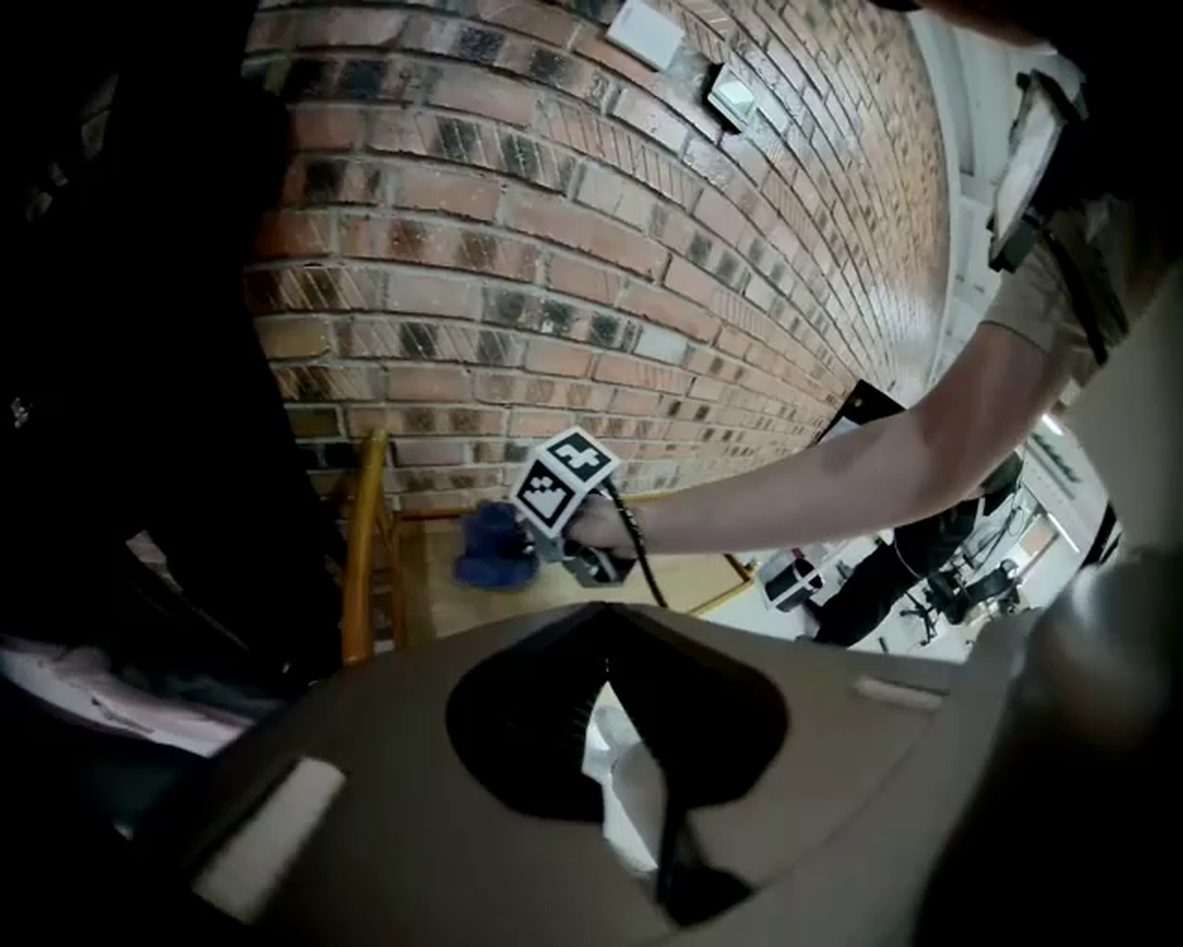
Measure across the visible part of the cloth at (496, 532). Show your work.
Real size: about 11.4 cm
Opposite edges: (496, 502), (496, 589)
Size in pixels = 589 - 502 = 87 px
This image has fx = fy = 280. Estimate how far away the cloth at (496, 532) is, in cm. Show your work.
Distance = focal length * real size / size in pixels = 280 * 11.4 / 87 = 36.7 cm
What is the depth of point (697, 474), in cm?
86.2
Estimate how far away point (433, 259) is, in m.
0.246
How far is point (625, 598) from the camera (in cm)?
43.2
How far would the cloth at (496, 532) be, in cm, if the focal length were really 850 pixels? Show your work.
Distance = focal length * real size / size in pixels = 850 * 11.4 / 87 = 111.4 cm
